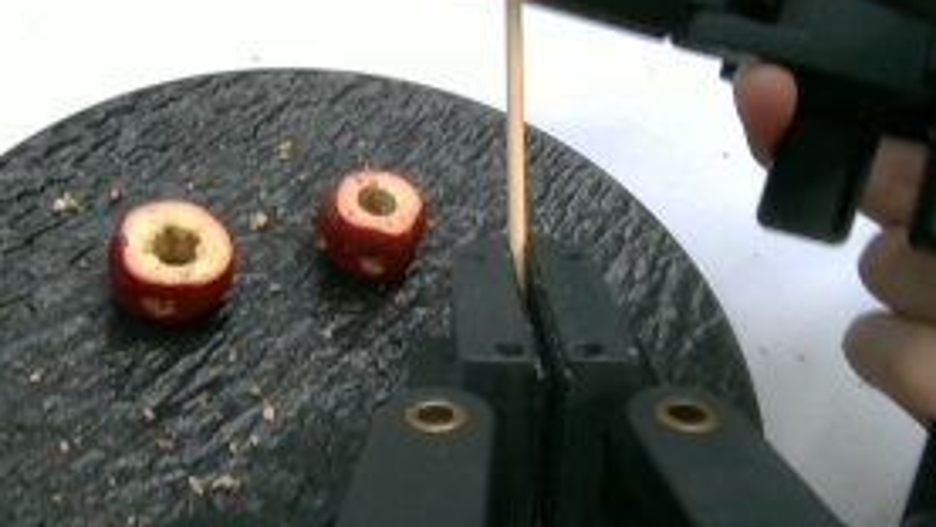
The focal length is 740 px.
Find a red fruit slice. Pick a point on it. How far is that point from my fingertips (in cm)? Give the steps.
Where the fingertips would meet: pixel (502, 305), depth ≈ 11.4 cm
Red fruit slice: pixel (174, 248), depth ≈ 18.2 cm
Ahead = object depth − fingertip depth = 18.2 − 11.4 = 6.8 cm
Right of the fingertips ≈ -7.6 cm
Down from the fingertips ≈ -1.0 cm
Straight-line distance = √(ahead² + right² + down²) = √(6.8² + (-7.6)² + (-1.0)²) = 10.2 cm
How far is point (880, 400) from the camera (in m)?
0.231
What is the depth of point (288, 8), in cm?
30.9
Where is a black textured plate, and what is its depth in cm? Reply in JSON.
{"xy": [52, 420], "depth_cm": 15.6}
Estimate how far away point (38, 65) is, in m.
0.250
